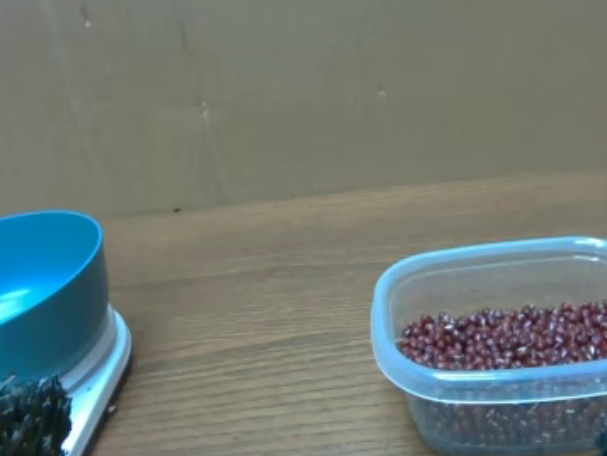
* **farther of the surface at (578, 211) and the surface at (323, 375):** the surface at (578, 211)
* **measured depth of the surface at (109, 125):** 24.7 in
* **range the surface at (363, 162) to the surface at (578, 211):** 9.1 in
* **the surface at (429, 295) depth (from camera):** 13.6 in
* **camera-to-surface at (363, 162) distance:** 24.3 in
